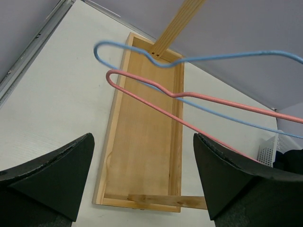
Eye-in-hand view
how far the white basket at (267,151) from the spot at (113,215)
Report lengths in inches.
26.4 inches

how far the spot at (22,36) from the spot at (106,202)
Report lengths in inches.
19.9 inches

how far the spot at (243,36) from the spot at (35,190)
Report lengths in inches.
32.4 inches

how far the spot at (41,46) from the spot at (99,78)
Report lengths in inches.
7.5 inches

